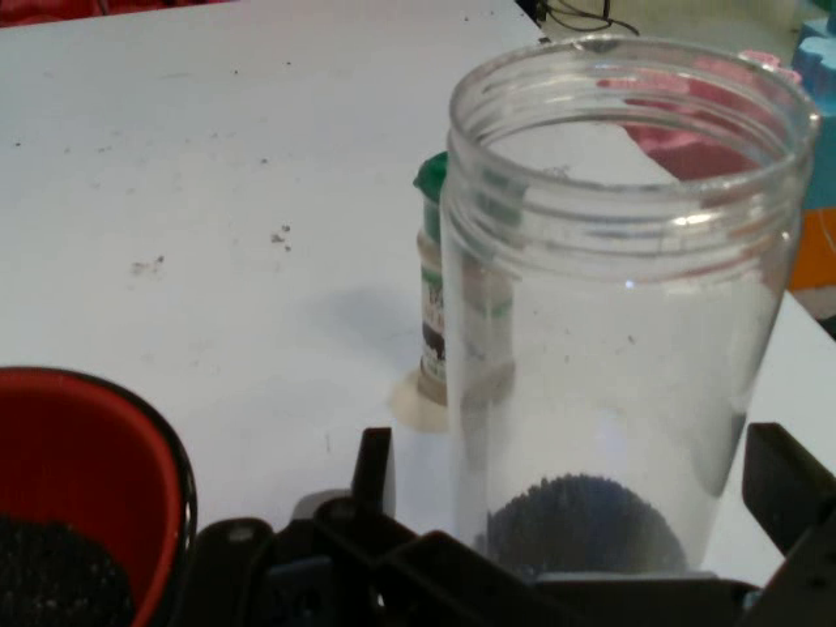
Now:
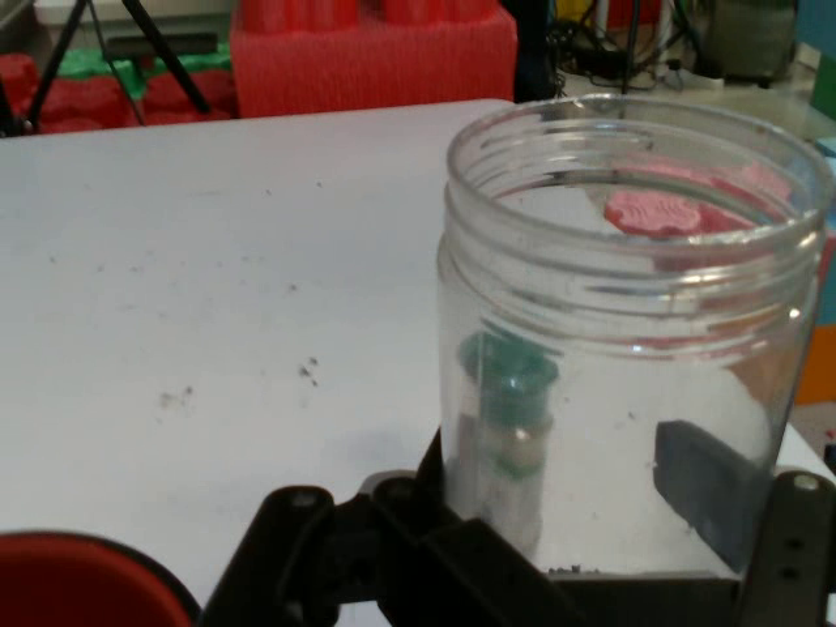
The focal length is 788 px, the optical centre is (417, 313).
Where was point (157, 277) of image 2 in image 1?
[124, 156]
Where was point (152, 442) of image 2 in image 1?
[125, 306]
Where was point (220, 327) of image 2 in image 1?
[190, 200]
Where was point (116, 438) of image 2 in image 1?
[89, 304]
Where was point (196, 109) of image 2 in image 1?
[161, 0]
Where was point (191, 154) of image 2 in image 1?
[155, 38]
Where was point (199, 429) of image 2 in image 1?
[172, 293]
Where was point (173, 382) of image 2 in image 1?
[144, 251]
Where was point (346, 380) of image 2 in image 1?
[320, 245]
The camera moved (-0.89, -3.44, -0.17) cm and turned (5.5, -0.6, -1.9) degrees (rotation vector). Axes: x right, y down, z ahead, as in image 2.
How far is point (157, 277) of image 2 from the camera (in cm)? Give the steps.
Same point in image 1: (124, 156)
Lens distortion: small
Without the rotation = (124, 156) rotated by (-5.5, 0.6, 1.9) degrees = (142, 225)
Parallax in y = 225 - 277 = -52 px
Pixels from centre = 225 - 313 = -88 px
Depth = (focal length · move down - pixels from centre · move ahead) / parallax = (788 · (-3.44) - (-88) · (-0.17)) / (-52) = (-2710.72 - 14.96) / (-52) = -2725.68 / (-52) = 52.4 cm
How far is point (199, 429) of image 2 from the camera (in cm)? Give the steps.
Same point in image 1: (172, 293)
Lens distortion: small
Without the rotation = (172, 293) rotated by (-5.5, 0.6, 1.9) degrees = (180, 361)
Parallax in y = 361 - 429 = -68 px
Pixels from centre = 361 - 313 = 48 px
Depth = (focal length · move down - pixels from centre · move ahead) / parallax = (788 · (-3.44) - 48 · (-0.17)) / (-68) = (-2710.72 - (-8.16)) / (-68) = -2702.56 / (-68) = 39.7 cm
